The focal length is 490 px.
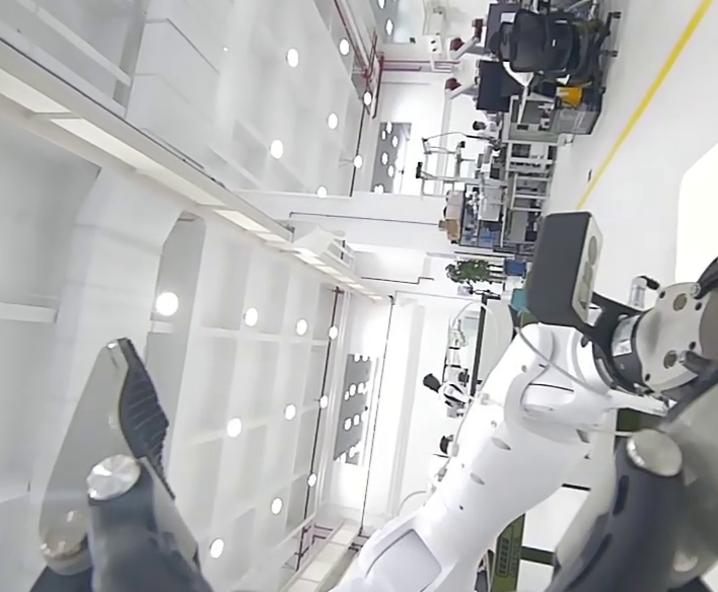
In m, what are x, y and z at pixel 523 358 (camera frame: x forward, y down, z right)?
(0.420, 0.055, 0.148)

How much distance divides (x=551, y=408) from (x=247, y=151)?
527.6cm

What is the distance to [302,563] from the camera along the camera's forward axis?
19.688 ft

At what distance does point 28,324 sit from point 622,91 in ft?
14.898

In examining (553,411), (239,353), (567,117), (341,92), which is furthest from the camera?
(341,92)

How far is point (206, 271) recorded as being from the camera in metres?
4.992

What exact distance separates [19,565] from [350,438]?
352.8 centimetres

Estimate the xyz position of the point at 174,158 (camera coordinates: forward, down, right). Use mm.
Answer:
(4062, -1113, -1476)

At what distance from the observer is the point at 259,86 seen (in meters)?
5.426

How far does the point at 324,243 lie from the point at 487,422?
14.916ft

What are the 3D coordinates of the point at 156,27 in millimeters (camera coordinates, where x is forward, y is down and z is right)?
(4256, -2290, -1721)

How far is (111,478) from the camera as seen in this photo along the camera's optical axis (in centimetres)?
8.1

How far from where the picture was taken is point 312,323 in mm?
6350

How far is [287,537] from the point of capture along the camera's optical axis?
603.9 cm

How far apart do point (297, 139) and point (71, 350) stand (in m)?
3.387

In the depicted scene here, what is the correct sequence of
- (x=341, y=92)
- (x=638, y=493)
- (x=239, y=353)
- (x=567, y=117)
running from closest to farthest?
(x=638, y=493), (x=567, y=117), (x=239, y=353), (x=341, y=92)

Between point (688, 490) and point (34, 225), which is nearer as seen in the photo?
point (688, 490)

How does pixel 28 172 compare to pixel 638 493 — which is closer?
pixel 638 493

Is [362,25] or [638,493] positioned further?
[362,25]

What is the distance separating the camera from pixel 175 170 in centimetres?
409.8

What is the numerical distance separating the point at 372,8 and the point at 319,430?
556.9 centimetres

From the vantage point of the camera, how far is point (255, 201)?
5.049 m

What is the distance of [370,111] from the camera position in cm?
639.0
